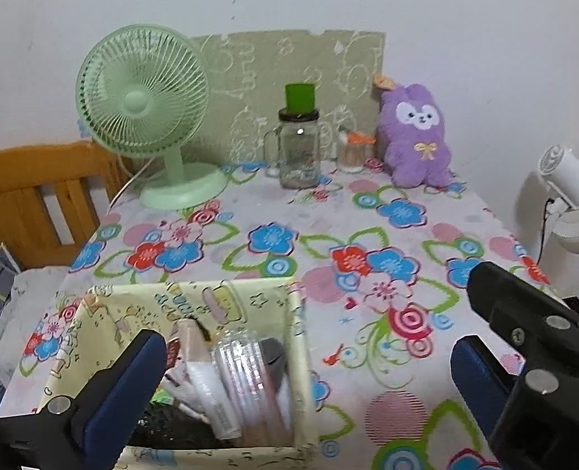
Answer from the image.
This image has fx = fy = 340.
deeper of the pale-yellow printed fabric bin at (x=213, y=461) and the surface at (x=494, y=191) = the surface at (x=494, y=191)
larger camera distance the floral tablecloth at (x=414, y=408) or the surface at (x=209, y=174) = the surface at (x=209, y=174)
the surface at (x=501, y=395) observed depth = 7.1 centimetres
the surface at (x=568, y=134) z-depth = 69.7 centimetres
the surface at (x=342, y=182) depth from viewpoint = 64.2 centimetres
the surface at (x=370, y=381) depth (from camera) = 30.1 centimetres
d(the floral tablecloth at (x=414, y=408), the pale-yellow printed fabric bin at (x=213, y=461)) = 19.5 centimetres
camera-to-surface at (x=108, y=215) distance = 58.6 centimetres
